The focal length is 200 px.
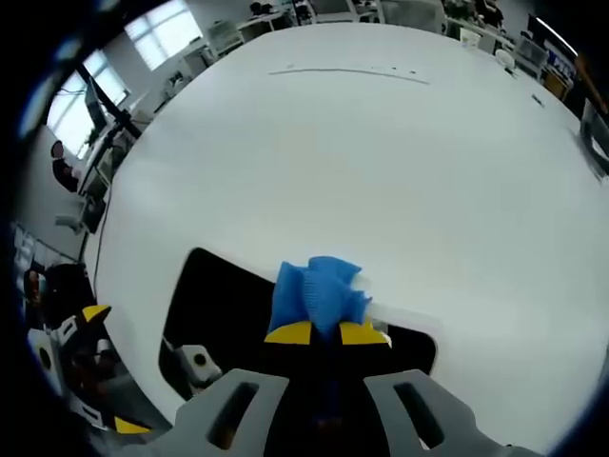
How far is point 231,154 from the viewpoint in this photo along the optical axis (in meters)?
0.222

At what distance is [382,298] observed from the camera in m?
0.133

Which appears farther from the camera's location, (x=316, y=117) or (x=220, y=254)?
(x=316, y=117)

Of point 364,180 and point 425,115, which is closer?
point 364,180

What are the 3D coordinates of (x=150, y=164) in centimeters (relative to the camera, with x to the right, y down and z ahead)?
(-33.8, -13.9, 28.6)

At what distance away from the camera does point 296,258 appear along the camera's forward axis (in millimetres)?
157

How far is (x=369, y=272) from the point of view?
0.142m

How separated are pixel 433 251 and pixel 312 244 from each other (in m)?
0.097

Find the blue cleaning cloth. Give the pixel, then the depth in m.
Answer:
(315, 293), 0.108 m

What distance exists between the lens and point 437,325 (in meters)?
0.117

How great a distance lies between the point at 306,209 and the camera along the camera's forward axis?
0.561 ft

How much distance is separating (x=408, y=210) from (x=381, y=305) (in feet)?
0.259

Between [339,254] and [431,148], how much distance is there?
0.488ft

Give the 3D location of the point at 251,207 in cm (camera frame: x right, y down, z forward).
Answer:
(-6.2, -2.4, 18.4)

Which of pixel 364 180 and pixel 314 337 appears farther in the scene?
pixel 364 180

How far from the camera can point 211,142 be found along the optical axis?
0.246 meters

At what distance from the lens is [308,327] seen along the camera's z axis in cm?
9.5

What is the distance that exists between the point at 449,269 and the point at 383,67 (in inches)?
13.81
